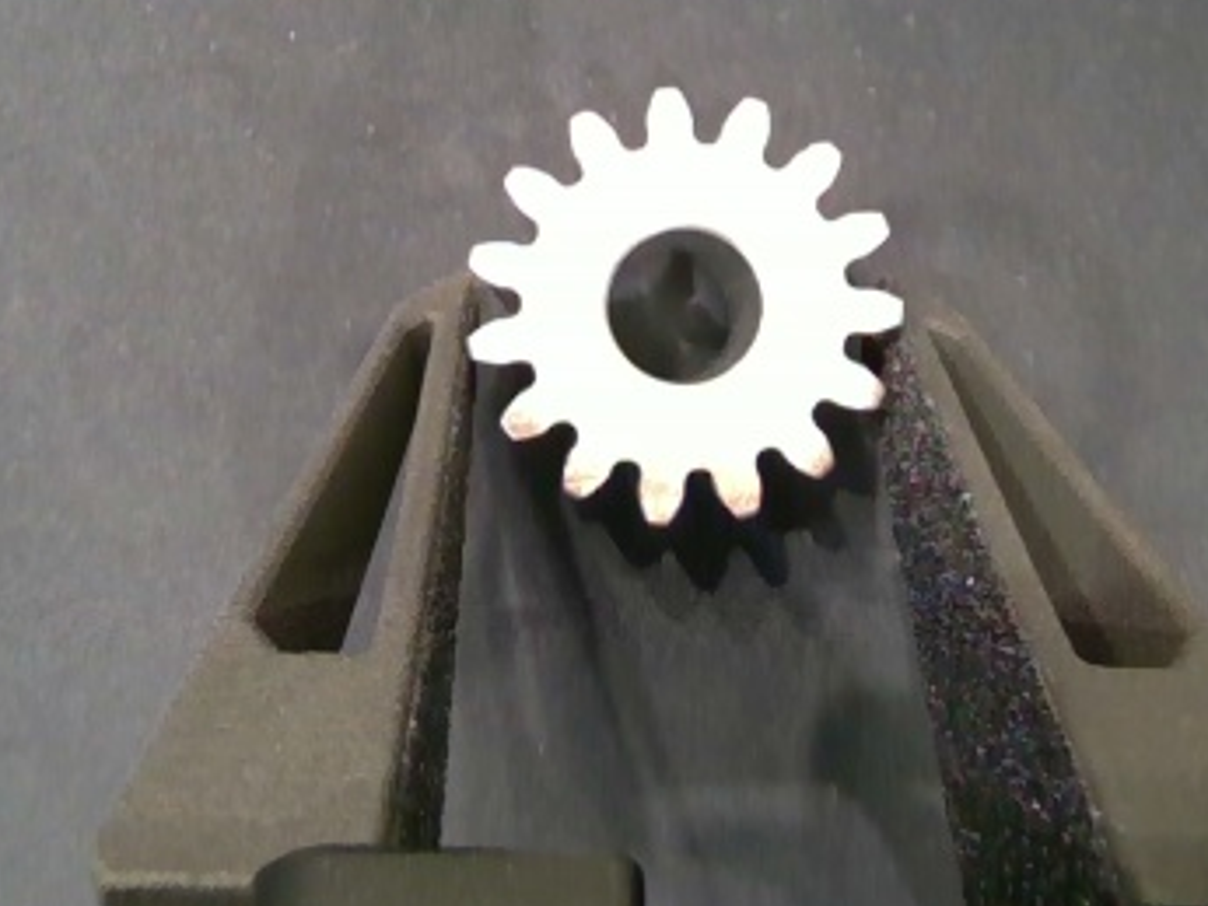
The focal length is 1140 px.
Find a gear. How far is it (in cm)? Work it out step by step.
Location: (688, 208)
Opposite edges: (519, 306), (901, 306)
Apparent size = 901 - 519 = 382 px
Real size ~ 3.8 cm
Depth = focal length * real size / apparent size = 1140 * 3.8 / 382 = 11.3 cm
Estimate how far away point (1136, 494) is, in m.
0.140
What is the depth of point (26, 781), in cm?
13.8
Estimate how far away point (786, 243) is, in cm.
11.5
